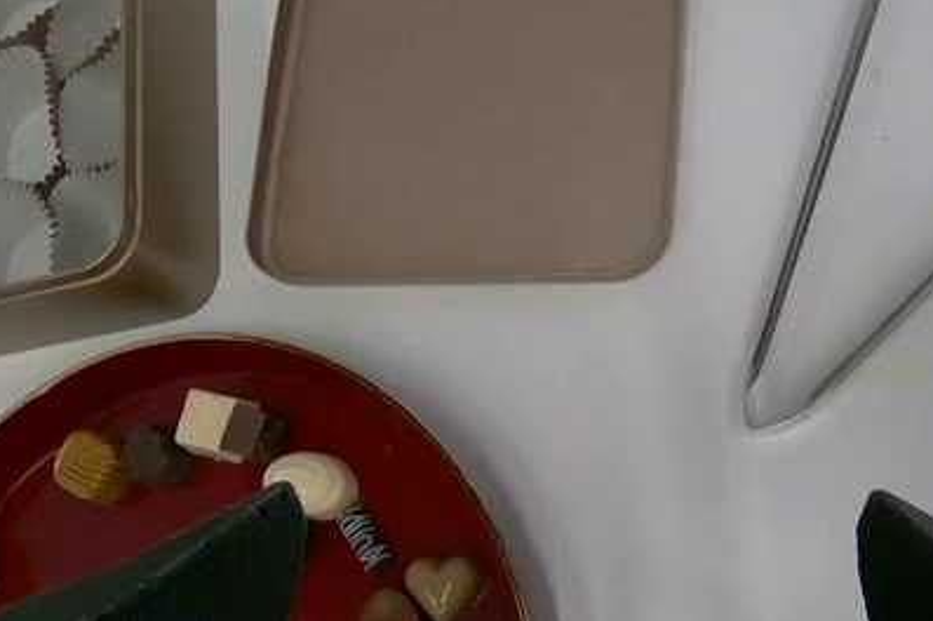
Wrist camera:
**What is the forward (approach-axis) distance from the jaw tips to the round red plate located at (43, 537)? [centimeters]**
12.7 cm

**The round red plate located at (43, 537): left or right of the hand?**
left

